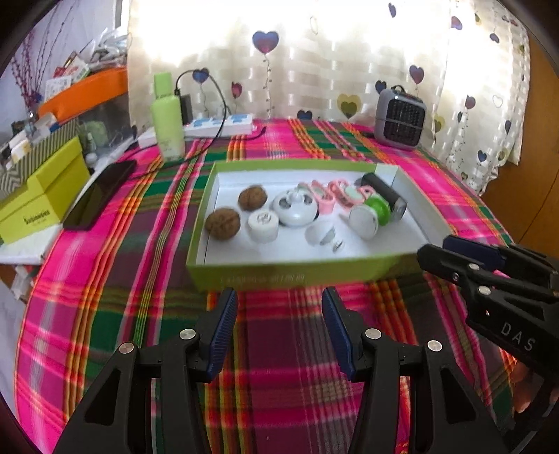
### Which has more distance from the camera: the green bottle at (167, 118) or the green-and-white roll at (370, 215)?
The green bottle.

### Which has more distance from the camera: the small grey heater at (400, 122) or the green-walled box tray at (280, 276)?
The small grey heater.

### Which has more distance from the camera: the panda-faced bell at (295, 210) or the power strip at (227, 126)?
The power strip.

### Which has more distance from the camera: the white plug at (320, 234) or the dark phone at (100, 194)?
The dark phone.

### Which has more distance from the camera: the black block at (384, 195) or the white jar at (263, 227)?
The black block.

